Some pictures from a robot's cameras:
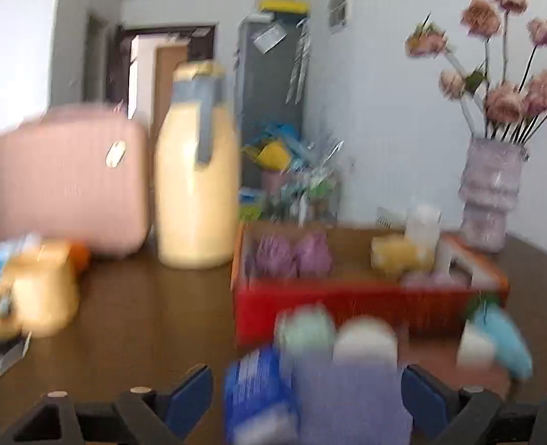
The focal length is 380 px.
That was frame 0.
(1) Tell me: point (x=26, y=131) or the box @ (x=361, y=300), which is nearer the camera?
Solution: The box @ (x=361, y=300) sits closer.
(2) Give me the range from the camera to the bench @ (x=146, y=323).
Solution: Estimated at 17.1 inches.
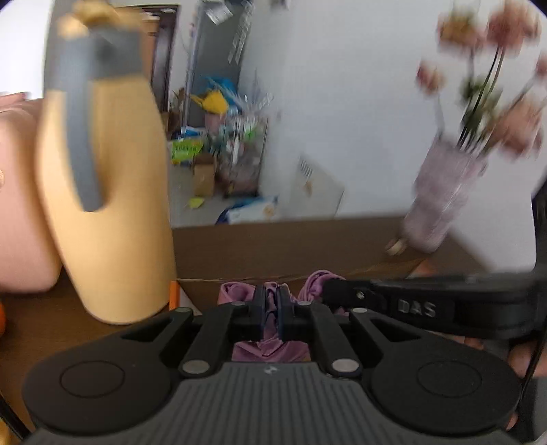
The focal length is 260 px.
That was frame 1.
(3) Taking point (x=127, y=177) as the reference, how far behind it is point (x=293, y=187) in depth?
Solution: Point (x=293, y=187) is farther by 54.2 inches.
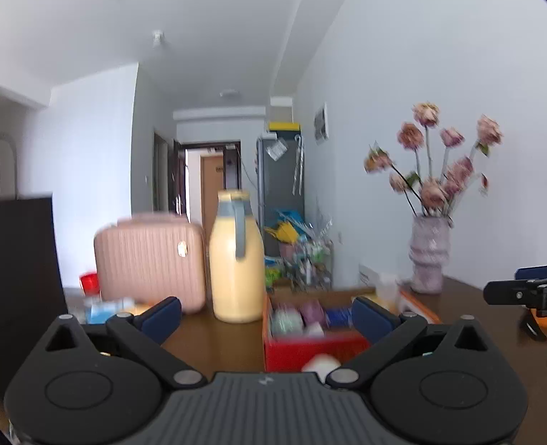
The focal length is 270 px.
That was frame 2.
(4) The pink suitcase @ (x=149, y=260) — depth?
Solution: Close to 24.3 inches.
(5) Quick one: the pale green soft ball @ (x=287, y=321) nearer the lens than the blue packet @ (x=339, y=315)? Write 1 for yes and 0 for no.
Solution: 1
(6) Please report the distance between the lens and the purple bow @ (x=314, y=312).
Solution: Its depth is about 22.2 inches.
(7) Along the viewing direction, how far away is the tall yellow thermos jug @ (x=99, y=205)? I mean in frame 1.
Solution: 6.4 inches.
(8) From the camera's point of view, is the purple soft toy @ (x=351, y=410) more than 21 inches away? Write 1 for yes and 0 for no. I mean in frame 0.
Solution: 0
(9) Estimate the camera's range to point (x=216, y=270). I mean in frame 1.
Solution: Approximately 13.7 inches.
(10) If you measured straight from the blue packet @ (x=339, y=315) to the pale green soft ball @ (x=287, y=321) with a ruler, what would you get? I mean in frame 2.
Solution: Roughly 5.8 inches in a straight line.
